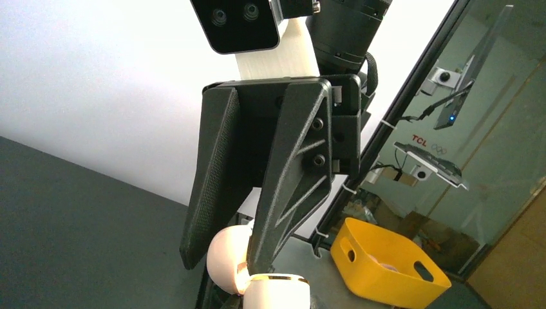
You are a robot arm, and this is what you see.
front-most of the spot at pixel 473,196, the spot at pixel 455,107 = spot at pixel 455,107
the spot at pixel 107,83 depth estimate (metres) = 0.65
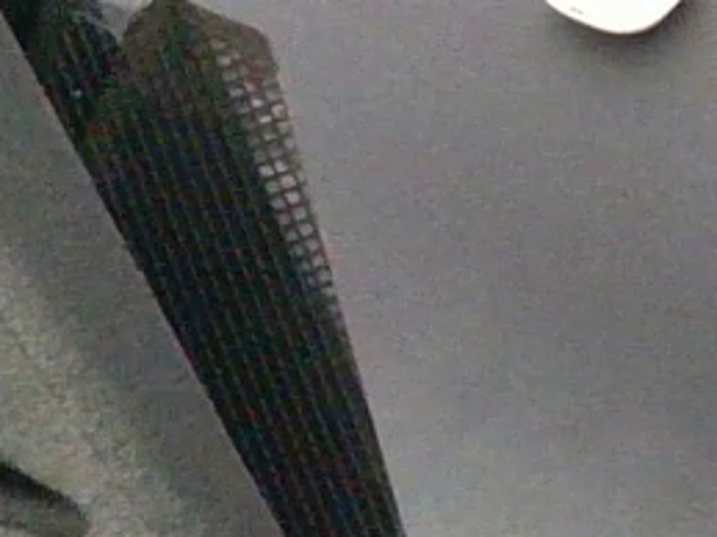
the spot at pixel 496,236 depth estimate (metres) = 0.39
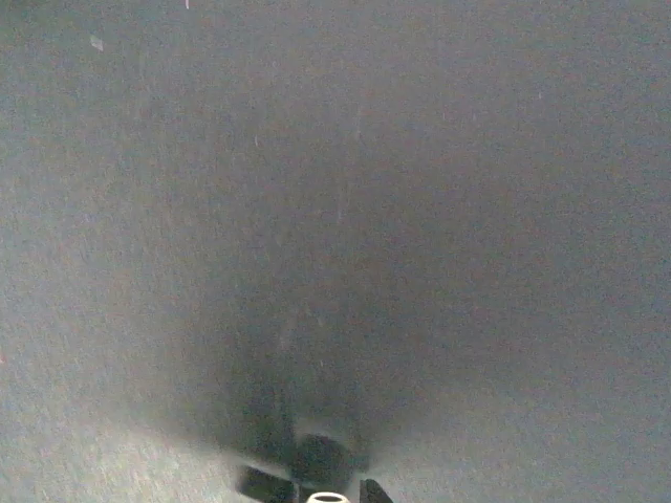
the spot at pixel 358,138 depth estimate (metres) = 0.12
